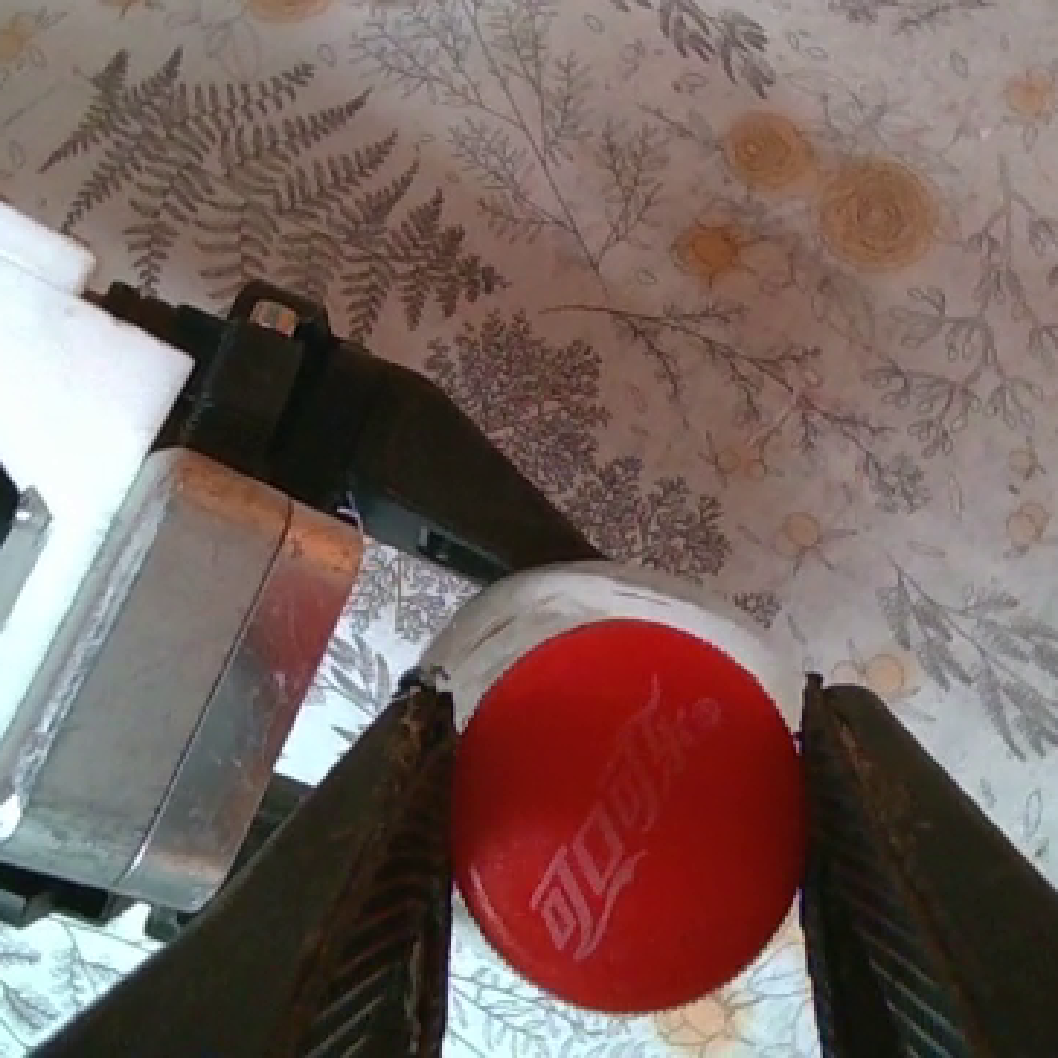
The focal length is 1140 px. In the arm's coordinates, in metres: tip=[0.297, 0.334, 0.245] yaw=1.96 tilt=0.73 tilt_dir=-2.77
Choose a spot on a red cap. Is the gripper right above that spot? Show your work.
Red cap: at (626, 800)
Spot straight below the gripper: (623, 749)
Offset right in the picture ~ 0.000 m
Offset up in the picture ~ -0.003 m
Picture right, in the arm's axes = (cos(yaw), sin(yaw)) = (cos(1.96), sin(1.96)) = (-0.379, 0.925)
Picture up, in the arm's axes = (-sin(yaw), cos(yaw)) = (-0.925, -0.379)
Move = offset right * picture right + offset up * picture up = 0.000 * (-0.379, 0.925) + (-0.003) * (-0.925, -0.379) = (0.003, 0.001) m
Target = tip + move = (0.297, 0.334) + (0.003, 0.001) = (0.300, 0.335) m
Length of the move = sqrt(0.003**2 + 0.001**2) = 0.003 m
Lined up (within 0.02 m)? 0.003 < 0.02, so yes
